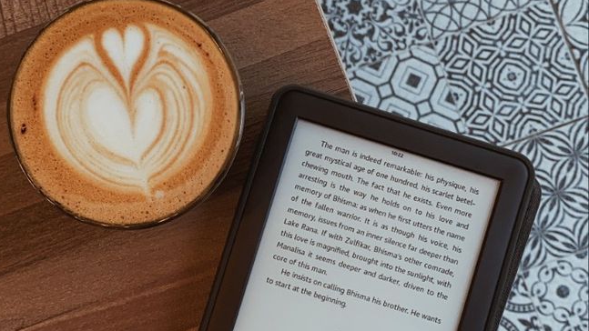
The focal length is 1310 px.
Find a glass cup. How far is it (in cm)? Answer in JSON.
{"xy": [113, 73], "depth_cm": 52.5}
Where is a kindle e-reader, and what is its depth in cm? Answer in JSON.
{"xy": [354, 307], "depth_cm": 55.1}
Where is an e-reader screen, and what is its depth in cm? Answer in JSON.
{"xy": [356, 288], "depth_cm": 55.1}
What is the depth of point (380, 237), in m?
0.550
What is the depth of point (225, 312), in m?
0.549
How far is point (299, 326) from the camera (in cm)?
55.1
